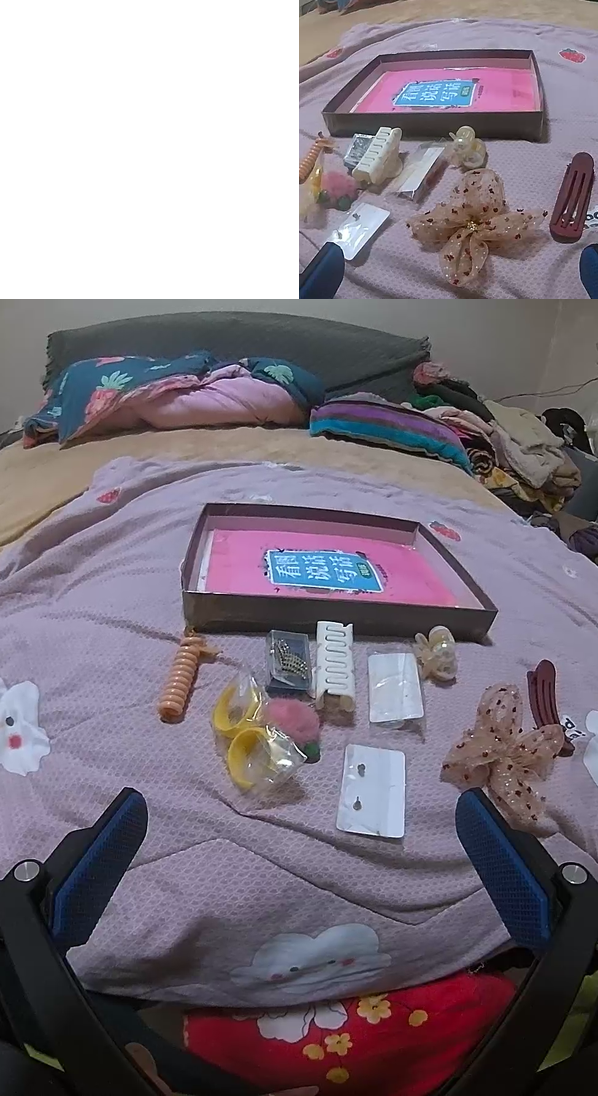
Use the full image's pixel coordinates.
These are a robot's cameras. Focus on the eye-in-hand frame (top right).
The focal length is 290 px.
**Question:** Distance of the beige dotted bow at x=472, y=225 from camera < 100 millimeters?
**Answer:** No

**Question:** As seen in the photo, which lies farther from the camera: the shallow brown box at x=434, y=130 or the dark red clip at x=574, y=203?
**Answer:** The farther one is the shallow brown box.

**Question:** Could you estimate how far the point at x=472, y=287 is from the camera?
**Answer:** Maybe 21.1 centimeters.

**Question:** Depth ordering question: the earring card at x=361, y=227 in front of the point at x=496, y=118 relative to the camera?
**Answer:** Yes

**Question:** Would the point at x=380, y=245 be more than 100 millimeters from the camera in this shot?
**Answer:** Yes

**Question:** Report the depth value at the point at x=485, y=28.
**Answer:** It's 70.7 centimeters away.

